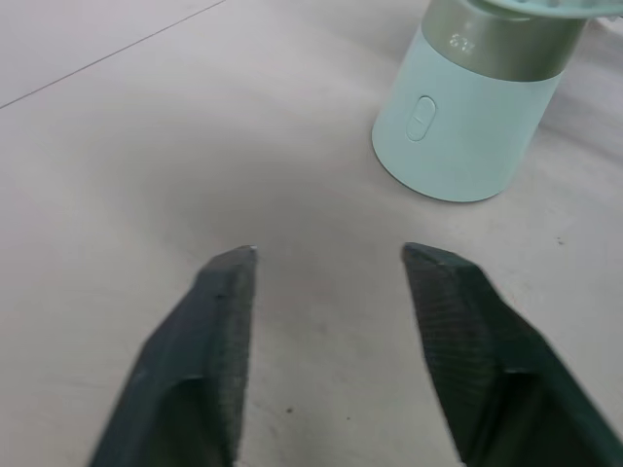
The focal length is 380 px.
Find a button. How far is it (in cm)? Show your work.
Pixel: (424, 116)
Endpoints: (410, 139), (431, 98)
Apparent size = √((431 − 410)² + (139 − 98)²) = 46 px
Real size ≈ 2.0 cm
Depth = focal length × real size / apparent size = 380 × 2.0 / 46 = 16.5 cm
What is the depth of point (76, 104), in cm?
20.8
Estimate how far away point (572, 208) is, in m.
0.19
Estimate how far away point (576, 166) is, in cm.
21.1
